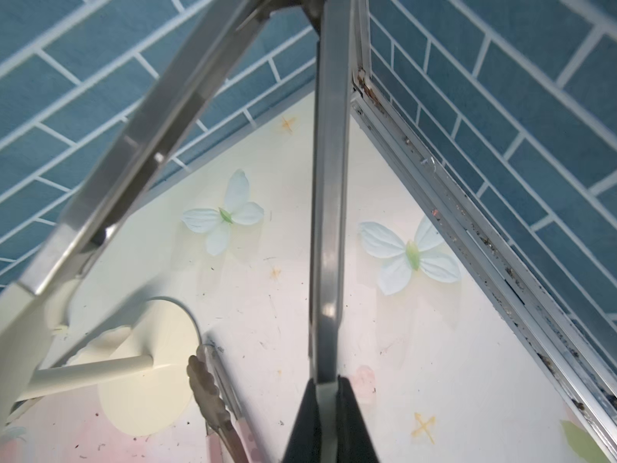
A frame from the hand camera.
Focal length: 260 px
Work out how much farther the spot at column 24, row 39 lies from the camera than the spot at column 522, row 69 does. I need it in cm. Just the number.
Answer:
5.2
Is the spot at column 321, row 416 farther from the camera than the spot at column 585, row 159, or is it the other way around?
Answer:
spot at column 585, row 159
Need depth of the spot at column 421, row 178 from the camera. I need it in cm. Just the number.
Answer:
32.6
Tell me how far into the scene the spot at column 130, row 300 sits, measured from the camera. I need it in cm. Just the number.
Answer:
36.3
